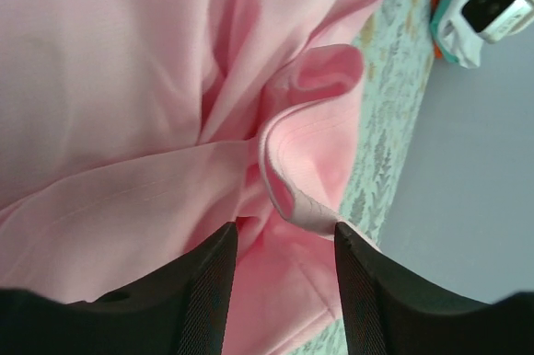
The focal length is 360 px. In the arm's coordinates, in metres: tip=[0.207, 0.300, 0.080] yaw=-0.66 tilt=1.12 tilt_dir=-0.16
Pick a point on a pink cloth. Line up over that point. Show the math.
Pink cloth: pixel (178, 96)
Spot straight below the gripper: (173, 196)
Gap right in the picture ≈ 0.001 m
Gap up in the picture ≈ 0.050 m
Picture right, in the arm's axes = (cos(yaw), sin(yaw)) = (cos(-0.66), sin(-0.66)) = (0.790, -0.613)
Picture up, in the arm's axes = (-sin(yaw), cos(yaw)) = (0.613, 0.790)
Move = gap right × picture right + gap up × picture up = 0.001 × (0.790, -0.613) + 0.050 × (0.613, 0.790) = (0.031, 0.039) m
New position = tip + move = (0.207, 0.300) + (0.031, 0.039) = (0.238, 0.339) m
Length of the move = √(0.031² + 0.039²) = 0.050 m
Lined up before moving (within 0.02 m)? 0.050 ≥ 0.02, so no
